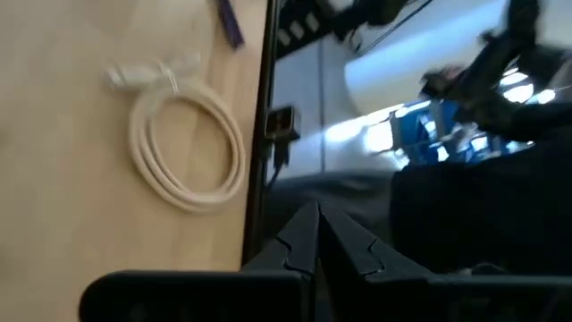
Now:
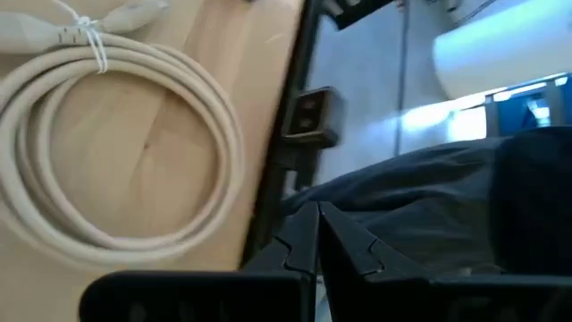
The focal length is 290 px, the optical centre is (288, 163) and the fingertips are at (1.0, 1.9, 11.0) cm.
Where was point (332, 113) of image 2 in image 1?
[295, 120]
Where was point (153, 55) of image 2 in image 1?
[198, 87]
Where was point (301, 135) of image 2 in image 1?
[275, 136]
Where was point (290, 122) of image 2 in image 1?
[265, 128]
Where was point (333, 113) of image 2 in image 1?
[296, 120]
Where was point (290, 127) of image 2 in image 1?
[266, 132]
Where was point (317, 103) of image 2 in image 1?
[285, 114]
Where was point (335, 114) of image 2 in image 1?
[297, 121]
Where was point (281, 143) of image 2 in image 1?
[261, 142]
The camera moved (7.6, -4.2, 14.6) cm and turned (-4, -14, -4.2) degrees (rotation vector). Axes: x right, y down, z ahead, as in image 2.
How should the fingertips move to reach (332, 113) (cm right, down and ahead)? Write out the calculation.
In image 1: (295, 120)
Lens distortion: small
Corrected for the turn = (295, 120) rotated by (4, 14, 4.2) degrees = (372, 100)
Disparity in x = 372 − 332 = 40 px
Pixels from centre = 372 − 288 = 84 px
Depth = (focal length × move right − pixels from centre × move ahead) ÷ disparity = (290 × 7.6 − 84 × 14.6) ÷ 40 = (2204 − 1226.4) ÷ 40 = 977.6 ÷ 40 = 24.4 cm
Right of the camera = (x − centre x) × depth ÷ focal length = (332 − 288) × 24.4 ÷ 290 = 3.7 cm
Down from the camera = (y − centre y) × depth ÷ focal length = (113 − 163) × 24.4 ÷ 290 = -4.2 cm
From the fingertips = (right, down, depth) − fingertips = (3.7, -4.2, 24.4) − (1.0, 1.9, 11.0) = (2.7, -6.1, 13.4) cm
Between the fingers? no
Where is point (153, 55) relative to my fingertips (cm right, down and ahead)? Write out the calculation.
In image 1: (198, 87)
Lens distortion: small
Corrected for the turn = (198, 87) rotated by (4, 14, 4.2) degrees = (277, 65)
Disparity in x = 277 − 153 = 124 px
Pixels from centre = 277 − 288 = -11 px
Depth = (focal length × move right − pixels from centre × move ahead) ÷ disparity = (290 × 7.6 − (-11) × 14.6) ÷ 124 = (2204 − (-160.6)) ÷ 124 = 2364.6 ÷ 124 = 19.1 cm
Right of the camera ≈ -9.0 cm
Down from the camera ≈ -7.1 cm
From the fingertips = (right, down, depth) − fingertips = (-9.0, -7.1, 19.1) − (1.0, 1.9, 11.0) = (-10.0, -9.0, 8.1) cm
Between the fingers? no
